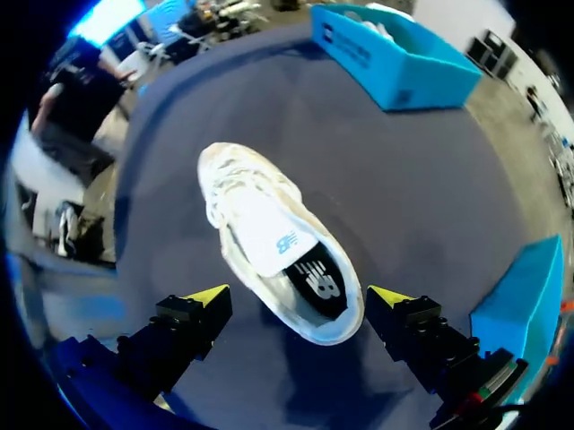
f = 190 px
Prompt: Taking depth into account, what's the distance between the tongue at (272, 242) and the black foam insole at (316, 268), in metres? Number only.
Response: 0.064

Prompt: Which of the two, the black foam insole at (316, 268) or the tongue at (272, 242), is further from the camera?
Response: black foam insole

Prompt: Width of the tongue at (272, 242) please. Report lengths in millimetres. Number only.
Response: 50

